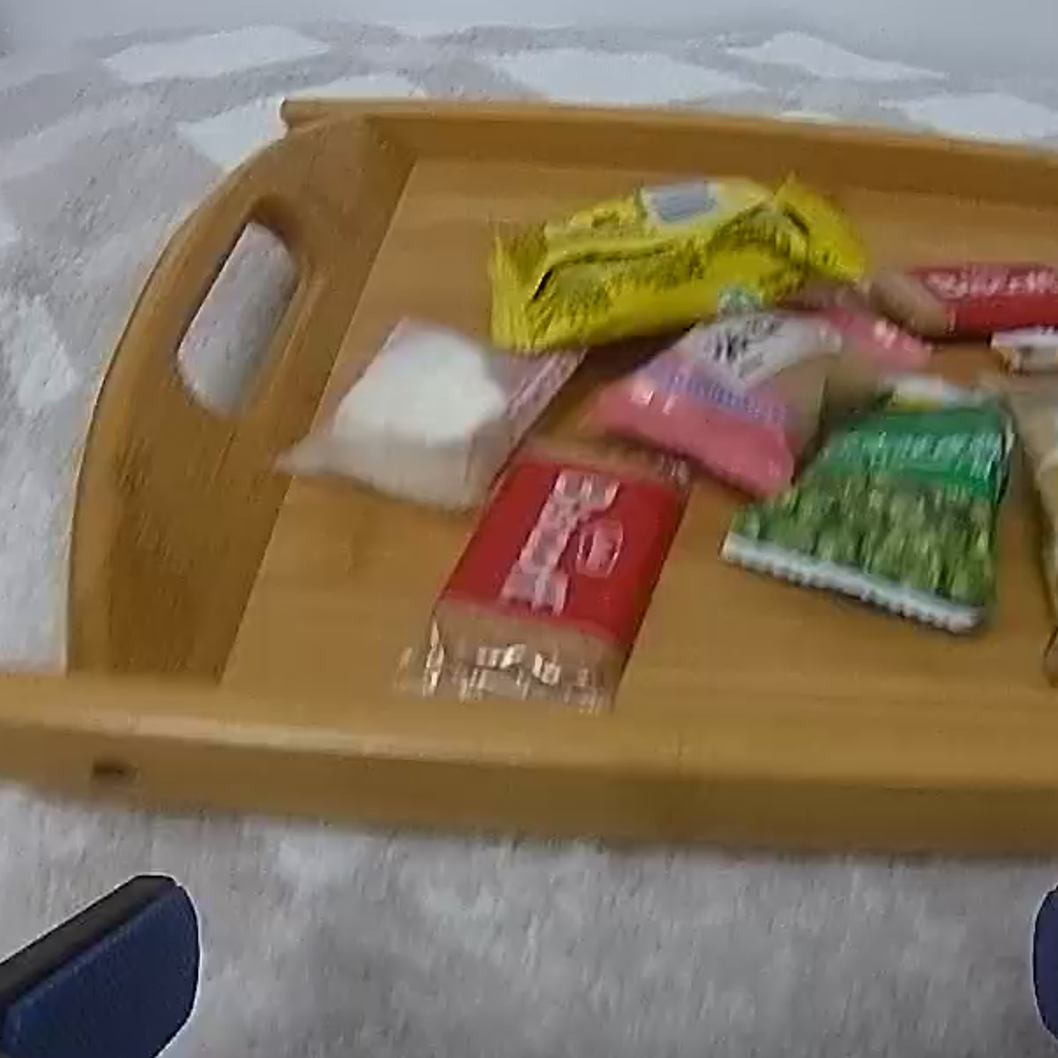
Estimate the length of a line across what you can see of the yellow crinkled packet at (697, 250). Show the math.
Real size ≈ 8.7 cm
Opposite edges: (488, 303), (845, 213)
Apparent size = sqrt((845 - 488)^2 + (303 - 213)^2) = 368 px
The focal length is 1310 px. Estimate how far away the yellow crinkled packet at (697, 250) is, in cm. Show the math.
Distance = focal length * real size / apparent size = 1310 * 8.7 / 368 = 31.0 cm
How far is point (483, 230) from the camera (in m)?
0.355
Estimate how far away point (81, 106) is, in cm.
47.7
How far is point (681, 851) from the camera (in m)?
0.217
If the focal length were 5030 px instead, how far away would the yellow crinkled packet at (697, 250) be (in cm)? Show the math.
Distance = focal length * real size / apparent size = 5030 * 8.7 / 368 = 118.9 cm
